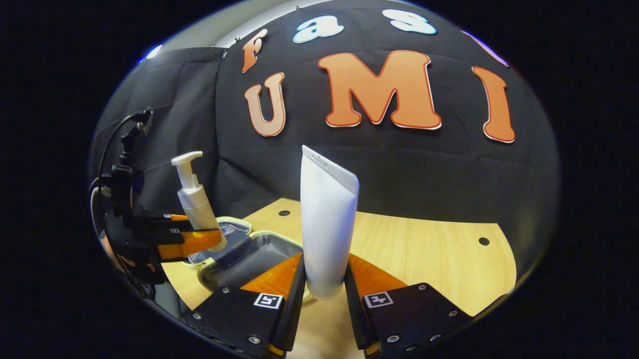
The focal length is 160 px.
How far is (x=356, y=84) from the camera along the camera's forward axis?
0.366 m

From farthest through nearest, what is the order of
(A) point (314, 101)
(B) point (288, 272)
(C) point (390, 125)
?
(A) point (314, 101)
(C) point (390, 125)
(B) point (288, 272)

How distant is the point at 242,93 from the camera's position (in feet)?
1.909

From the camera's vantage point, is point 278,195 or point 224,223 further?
point 278,195

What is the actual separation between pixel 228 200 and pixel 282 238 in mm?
644

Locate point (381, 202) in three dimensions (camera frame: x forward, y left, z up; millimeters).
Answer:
(536, -216, -74)

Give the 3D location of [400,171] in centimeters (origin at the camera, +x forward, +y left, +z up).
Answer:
(44.4, -24.3, 4.2)

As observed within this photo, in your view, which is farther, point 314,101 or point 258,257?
point 314,101

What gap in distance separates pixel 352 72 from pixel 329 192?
0.472 meters

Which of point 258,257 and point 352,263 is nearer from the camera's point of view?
point 352,263

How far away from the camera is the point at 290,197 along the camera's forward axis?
724 mm

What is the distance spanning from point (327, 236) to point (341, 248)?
0.015 m

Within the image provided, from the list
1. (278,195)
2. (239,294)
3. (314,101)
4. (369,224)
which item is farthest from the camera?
(278,195)

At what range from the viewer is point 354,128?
1.442ft

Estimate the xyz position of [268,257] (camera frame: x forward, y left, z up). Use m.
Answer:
(0.392, 0.148, -0.238)

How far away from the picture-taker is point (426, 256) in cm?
33.2

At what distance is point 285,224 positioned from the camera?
581 mm

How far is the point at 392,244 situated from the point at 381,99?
18.68 inches

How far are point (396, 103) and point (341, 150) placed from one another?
240mm

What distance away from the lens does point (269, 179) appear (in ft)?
2.355

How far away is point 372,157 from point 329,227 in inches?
16.63

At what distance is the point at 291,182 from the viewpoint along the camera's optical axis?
2.190 feet

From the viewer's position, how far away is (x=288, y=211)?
0.670 m
